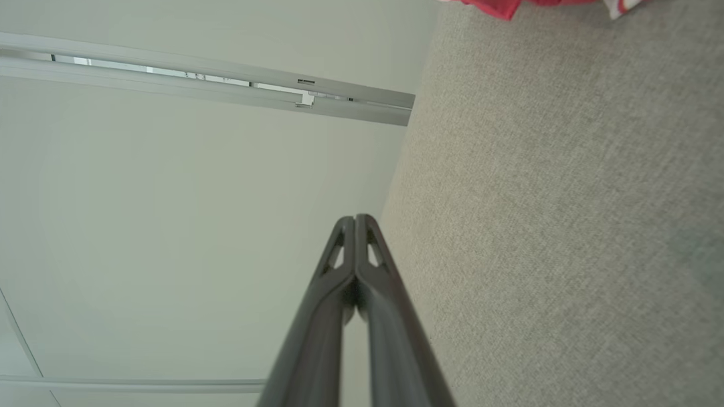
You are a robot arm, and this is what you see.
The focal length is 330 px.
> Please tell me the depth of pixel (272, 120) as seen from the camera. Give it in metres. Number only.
0.697
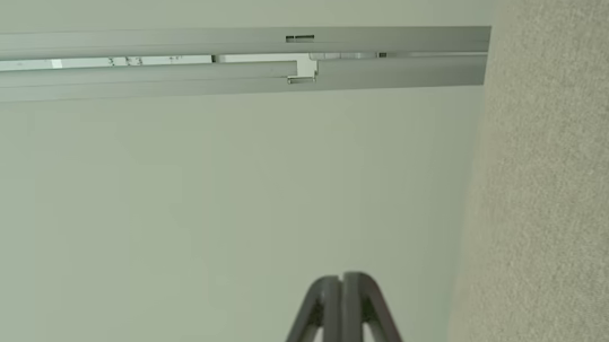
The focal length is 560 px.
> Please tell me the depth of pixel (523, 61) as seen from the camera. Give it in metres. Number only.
0.307
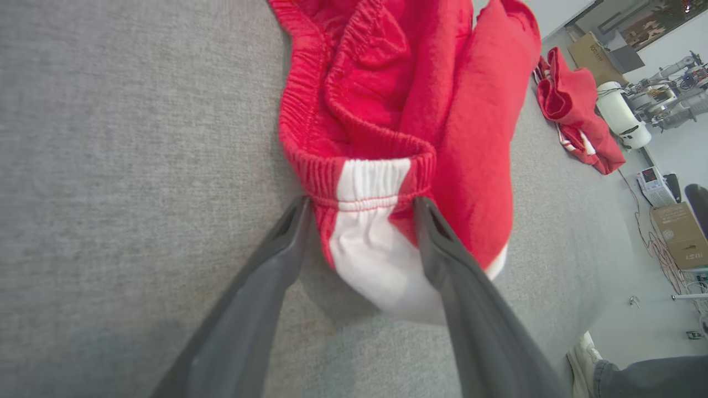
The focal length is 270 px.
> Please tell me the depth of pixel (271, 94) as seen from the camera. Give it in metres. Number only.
0.129
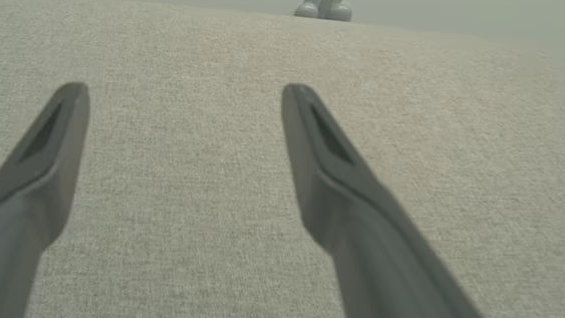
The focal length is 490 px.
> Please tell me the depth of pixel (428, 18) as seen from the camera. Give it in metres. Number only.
0.906
